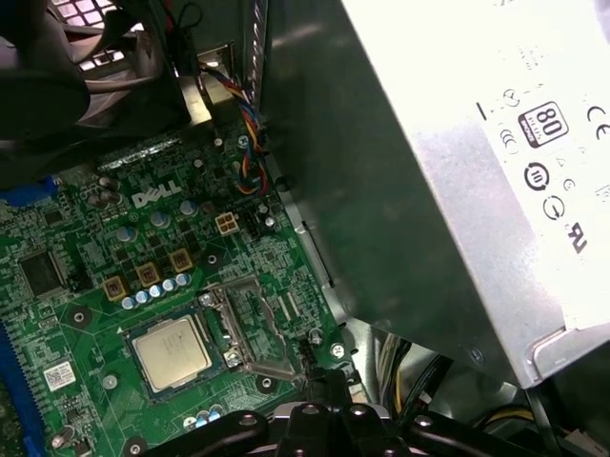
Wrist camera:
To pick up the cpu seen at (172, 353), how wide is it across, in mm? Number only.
33
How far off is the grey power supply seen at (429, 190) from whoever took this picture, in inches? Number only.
3.3
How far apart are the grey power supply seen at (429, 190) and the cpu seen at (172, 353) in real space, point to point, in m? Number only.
0.166
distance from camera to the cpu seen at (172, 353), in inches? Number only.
7.8
